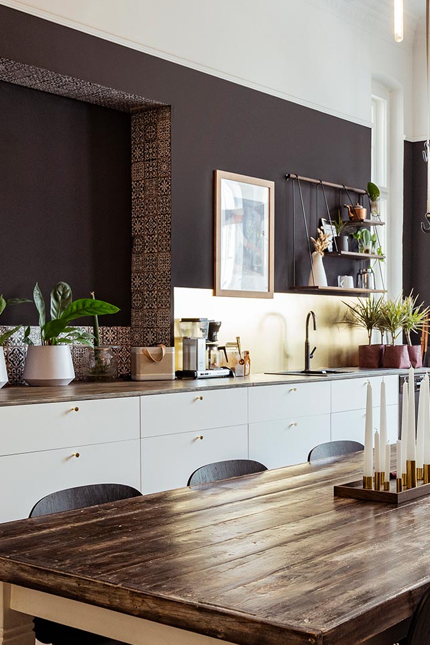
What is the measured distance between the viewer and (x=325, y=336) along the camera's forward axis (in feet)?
21.9

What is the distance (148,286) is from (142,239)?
295 millimetres

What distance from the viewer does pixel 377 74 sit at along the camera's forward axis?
23.9ft

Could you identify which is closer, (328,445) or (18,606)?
(18,606)

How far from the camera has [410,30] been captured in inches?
297

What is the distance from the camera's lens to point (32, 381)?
15.2 ft

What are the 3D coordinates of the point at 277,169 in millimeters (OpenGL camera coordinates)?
(439, 1068, -6146)

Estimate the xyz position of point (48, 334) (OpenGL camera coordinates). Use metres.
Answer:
(-0.85, -0.06, -4.56)

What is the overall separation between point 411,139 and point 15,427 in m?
5.04

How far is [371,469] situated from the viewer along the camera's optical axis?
238 centimetres

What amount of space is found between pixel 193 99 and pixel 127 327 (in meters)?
1.47

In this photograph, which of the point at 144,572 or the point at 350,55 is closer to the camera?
the point at 144,572

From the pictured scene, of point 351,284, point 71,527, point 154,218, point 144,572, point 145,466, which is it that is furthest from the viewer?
point 351,284

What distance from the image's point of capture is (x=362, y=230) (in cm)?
689

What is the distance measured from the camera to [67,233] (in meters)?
5.14

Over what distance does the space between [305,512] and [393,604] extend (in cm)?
71

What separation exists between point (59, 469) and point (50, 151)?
1929 millimetres

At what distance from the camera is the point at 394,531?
200 centimetres

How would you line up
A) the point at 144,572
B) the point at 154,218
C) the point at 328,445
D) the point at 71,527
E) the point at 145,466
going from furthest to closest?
1. the point at 154,218
2. the point at 145,466
3. the point at 328,445
4. the point at 71,527
5. the point at 144,572

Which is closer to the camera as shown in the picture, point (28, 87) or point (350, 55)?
point (28, 87)

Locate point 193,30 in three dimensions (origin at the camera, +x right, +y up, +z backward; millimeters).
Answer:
(-130, 1799, -5463)

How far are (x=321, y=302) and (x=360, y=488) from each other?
4.28 meters

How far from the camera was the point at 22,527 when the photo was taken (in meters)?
2.09
